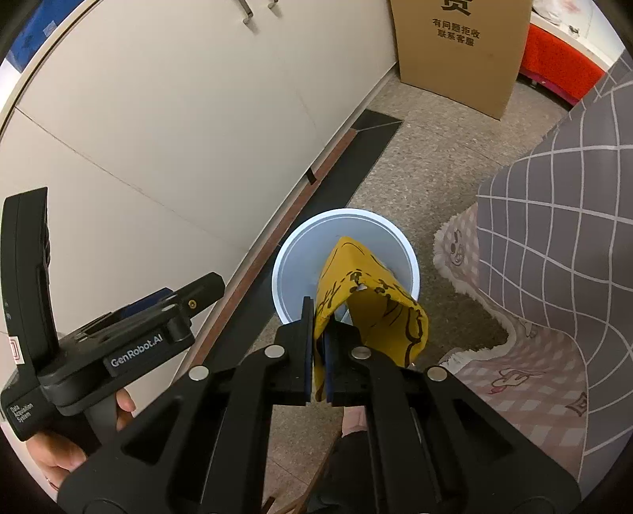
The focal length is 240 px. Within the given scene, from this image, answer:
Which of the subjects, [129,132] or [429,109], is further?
[429,109]

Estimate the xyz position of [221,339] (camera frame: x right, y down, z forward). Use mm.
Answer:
(-311, 314, 706)

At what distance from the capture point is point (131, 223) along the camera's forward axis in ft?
1.108

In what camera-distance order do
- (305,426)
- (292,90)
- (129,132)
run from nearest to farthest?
1. (129,132)
2. (292,90)
3. (305,426)

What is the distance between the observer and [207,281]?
0.475 ft

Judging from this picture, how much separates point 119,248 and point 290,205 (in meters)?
0.494

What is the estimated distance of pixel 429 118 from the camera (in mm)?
716

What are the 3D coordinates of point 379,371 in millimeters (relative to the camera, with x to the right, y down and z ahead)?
(19, 40, 66)

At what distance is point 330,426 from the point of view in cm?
53.6

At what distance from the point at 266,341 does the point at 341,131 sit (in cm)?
69.7

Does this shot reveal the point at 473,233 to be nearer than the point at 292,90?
Yes

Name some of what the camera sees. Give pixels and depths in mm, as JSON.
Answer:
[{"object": "bin", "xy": [285, 253], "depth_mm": 437}]

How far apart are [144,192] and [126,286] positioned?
20.0 cm

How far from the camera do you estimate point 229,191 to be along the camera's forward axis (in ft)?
1.655

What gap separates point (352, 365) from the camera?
0.073 metres

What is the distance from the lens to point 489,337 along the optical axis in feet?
1.595

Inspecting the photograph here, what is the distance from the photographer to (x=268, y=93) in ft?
1.421

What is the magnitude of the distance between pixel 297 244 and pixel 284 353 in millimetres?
374
